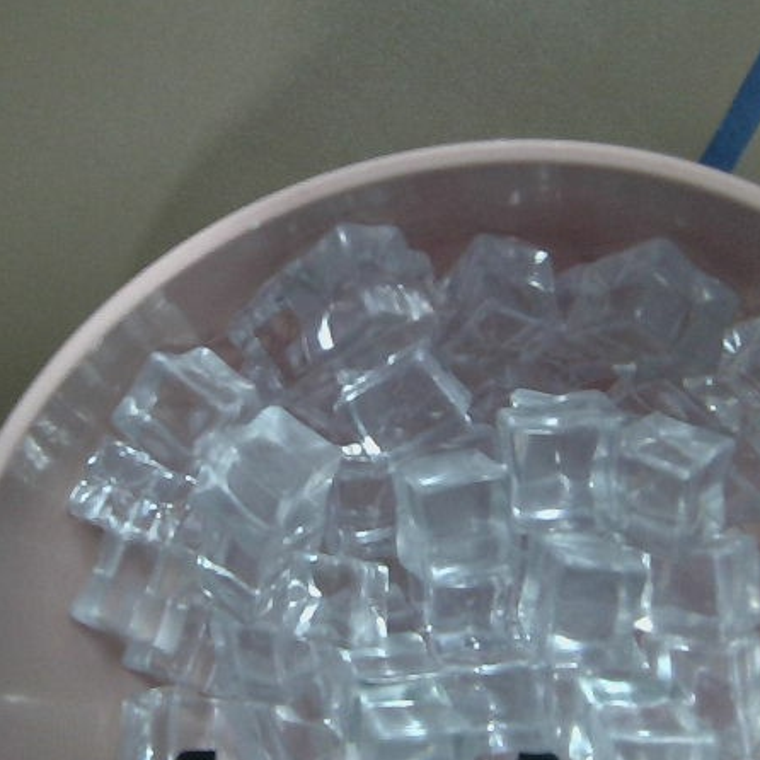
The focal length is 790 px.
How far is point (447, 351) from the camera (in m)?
0.17
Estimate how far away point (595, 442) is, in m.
0.17
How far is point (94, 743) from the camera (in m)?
0.19
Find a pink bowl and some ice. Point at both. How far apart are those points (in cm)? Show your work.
Pink bowl: at (26, 689), depth ≈ 16.7 cm
Ice: at (188, 394), depth ≈ 17.1 cm
Gap across the image ≈ 7.1 cm
Depth gap = 17.1 - 16.7 = 0.4 cm
Total distance = √(gap across the image² + depth gap²) = √(7.1² + 0.4²) = 7.1 cm
